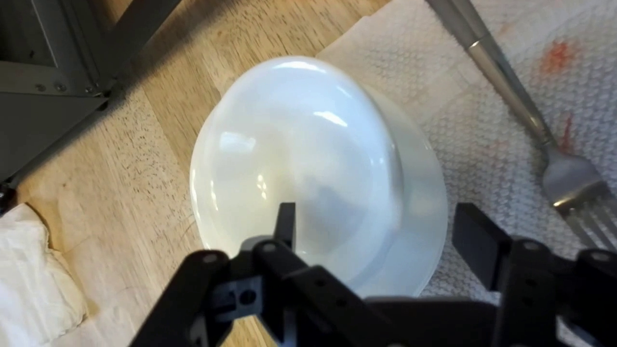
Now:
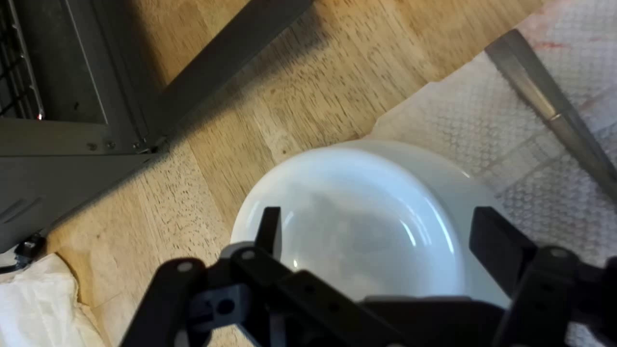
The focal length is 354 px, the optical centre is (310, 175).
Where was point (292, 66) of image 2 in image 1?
[237, 7]
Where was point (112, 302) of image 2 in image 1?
[81, 247]
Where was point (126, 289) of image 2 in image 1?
[93, 234]
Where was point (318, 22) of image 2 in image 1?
out of view
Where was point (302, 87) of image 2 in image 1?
[247, 28]
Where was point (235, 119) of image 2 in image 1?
[186, 63]
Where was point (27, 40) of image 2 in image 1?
out of view
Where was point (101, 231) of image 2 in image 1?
[66, 179]
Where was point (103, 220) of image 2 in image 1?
[68, 170]
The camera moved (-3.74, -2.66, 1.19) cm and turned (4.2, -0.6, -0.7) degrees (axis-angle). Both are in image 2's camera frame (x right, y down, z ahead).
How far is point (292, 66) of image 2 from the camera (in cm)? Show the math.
Same point in image 1: (237, 7)
Lens distortion: small
With the camera's turn undone = (237, 7) rotated by (-4.2, 0.6, 0.7) degrees = (245, 37)
Parallax in x = 245 - 292 = -47 px
Pixels from centre = 245 - 310 = -65 px
Depth = (focal length · move right - pixels from centre · move ahead) / parallax = (354 · (-3.74) - (-65) · 1.19) / (-47) = (-1323.96 - (-77.35)) / (-47) = -1246.61 / (-47) = 26.5 cm
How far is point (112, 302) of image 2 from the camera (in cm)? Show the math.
Same point in image 1: (81, 247)
Lens distortion: small
With the camera's turn undone = (81, 247) rotated by (-4.2, 0.6, 0.7) degrees = (81, 271)
Parallax in x = 81 - 112 = -31 px
Pixels from centre = 81 - 310 = -229 px
Depth = (focal length · move right - pixels from centre · move ahead) / parallax = (354 · (-3.74) - (-229) · 1.19) / (-31) = (-1323.96 - (-272.51)) / (-31) = -1051.45 / (-31) = 33.9 cm
